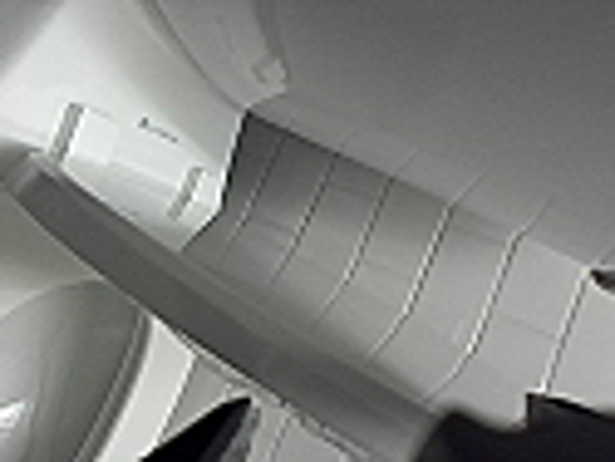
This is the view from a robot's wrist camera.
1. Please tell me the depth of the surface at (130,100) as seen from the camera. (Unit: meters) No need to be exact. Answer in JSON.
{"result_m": 0.31}
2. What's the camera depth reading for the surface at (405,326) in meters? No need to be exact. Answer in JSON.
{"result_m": 0.50}
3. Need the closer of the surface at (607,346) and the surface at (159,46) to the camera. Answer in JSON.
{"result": "surface at (159,46)"}
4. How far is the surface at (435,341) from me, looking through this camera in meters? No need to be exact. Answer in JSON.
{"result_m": 0.49}
